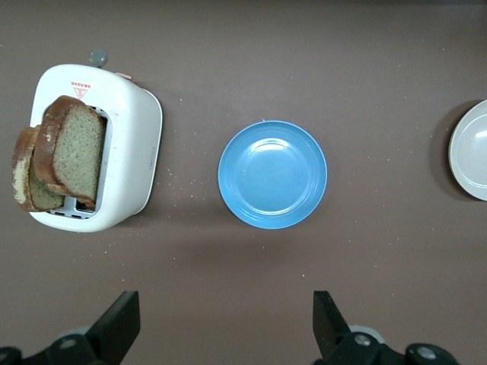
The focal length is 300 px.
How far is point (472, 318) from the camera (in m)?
0.611
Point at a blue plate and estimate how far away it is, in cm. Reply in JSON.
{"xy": [272, 172], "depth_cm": 55.1}
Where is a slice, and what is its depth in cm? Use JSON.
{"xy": [33, 195], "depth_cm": 32.8}
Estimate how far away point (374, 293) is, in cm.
59.6
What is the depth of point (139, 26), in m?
0.516
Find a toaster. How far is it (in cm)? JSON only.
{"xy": [131, 110], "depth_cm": 38.9}
